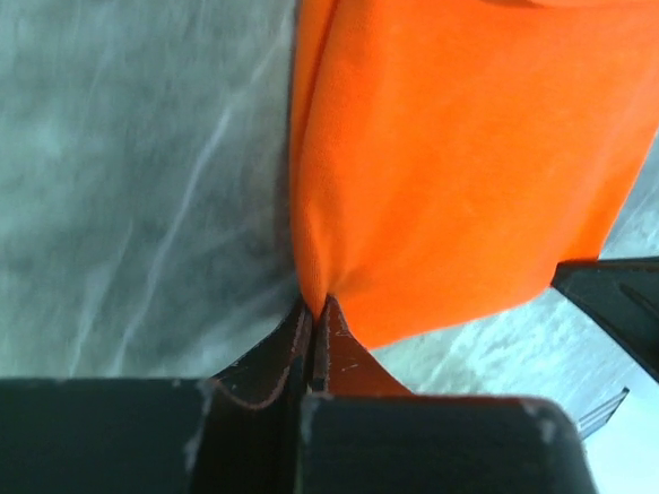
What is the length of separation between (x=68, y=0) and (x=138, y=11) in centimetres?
1.2

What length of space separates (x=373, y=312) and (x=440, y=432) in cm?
14.1

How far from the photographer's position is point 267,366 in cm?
8.6

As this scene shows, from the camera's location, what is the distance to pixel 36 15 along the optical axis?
0.080 m

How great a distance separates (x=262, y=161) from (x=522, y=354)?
0.893ft

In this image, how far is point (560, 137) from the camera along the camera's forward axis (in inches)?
7.14

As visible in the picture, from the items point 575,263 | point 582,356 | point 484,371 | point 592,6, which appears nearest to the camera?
point 592,6

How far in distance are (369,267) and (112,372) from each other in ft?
0.285

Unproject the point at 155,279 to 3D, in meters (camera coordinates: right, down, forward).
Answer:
(-0.047, 0.009, 0.121)

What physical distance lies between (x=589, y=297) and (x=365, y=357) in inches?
7.72

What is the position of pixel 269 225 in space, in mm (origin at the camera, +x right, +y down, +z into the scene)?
(-18, -6, 133)

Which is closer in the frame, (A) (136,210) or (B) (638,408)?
(A) (136,210)

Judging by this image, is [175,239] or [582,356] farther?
[582,356]

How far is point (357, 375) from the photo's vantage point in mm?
82

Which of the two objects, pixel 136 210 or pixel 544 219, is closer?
pixel 136 210

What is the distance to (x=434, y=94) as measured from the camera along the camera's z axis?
13.7 centimetres

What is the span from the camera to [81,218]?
10.2cm

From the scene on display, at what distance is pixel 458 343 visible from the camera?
0.812ft

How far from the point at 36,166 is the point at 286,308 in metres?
0.087

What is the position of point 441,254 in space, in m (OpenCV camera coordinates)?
(0.045, 0.003, 0.177)

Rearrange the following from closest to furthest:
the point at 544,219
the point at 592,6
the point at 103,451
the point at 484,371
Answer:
the point at 103,451 → the point at 592,6 → the point at 544,219 → the point at 484,371

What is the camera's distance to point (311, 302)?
0.137m

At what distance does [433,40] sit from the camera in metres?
0.126
